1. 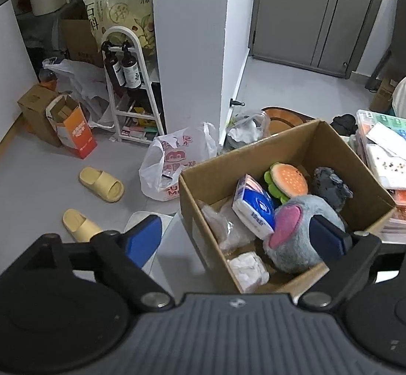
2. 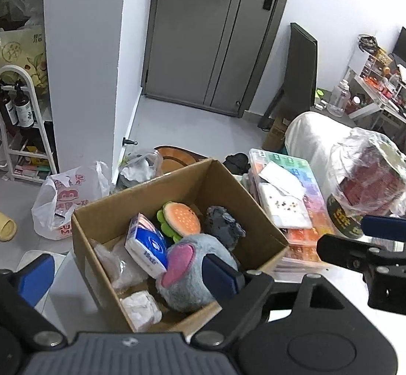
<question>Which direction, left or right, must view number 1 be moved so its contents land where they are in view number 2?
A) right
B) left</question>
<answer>B</answer>
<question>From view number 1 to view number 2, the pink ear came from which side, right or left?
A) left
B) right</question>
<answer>B</answer>
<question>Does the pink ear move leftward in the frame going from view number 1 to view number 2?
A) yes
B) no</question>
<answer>A</answer>
